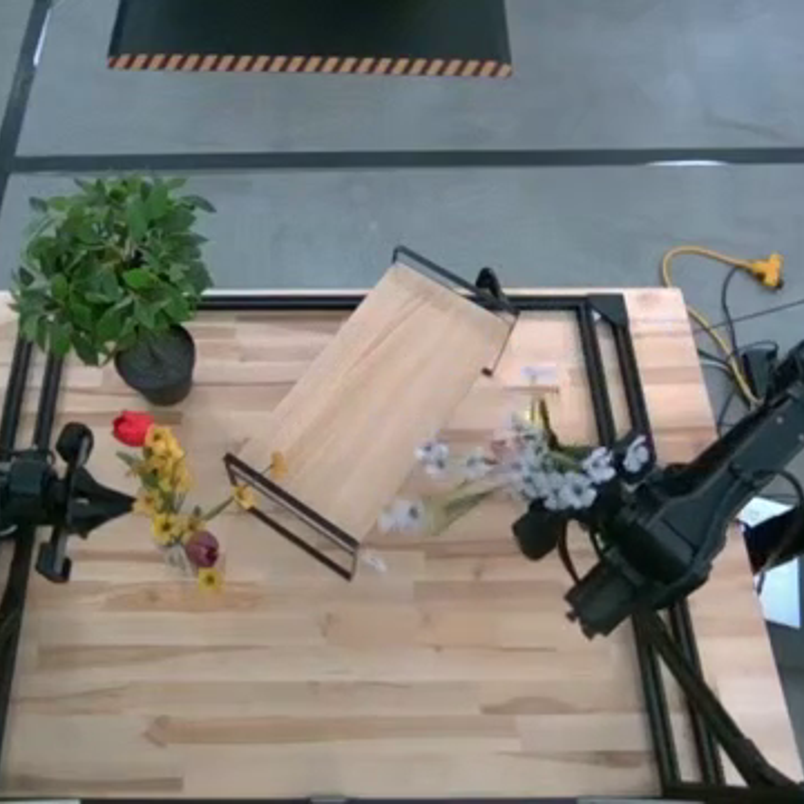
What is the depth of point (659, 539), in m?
0.66
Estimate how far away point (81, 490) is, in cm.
82.6
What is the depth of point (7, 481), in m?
0.84
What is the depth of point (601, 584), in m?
0.72
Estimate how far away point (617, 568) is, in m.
0.70
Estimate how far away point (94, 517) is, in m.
0.84
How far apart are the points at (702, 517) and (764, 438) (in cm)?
9.4
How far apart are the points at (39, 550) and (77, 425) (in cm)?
15.5
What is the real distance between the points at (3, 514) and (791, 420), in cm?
82.5
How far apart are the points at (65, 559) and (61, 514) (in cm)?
6.0
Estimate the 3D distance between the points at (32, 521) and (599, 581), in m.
0.63
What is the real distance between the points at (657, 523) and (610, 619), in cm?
12.3
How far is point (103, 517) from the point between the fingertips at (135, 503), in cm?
4.2
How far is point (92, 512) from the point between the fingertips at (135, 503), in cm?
4.9
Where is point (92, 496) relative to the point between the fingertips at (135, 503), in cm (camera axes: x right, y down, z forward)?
-5.2, -0.7, 0.5
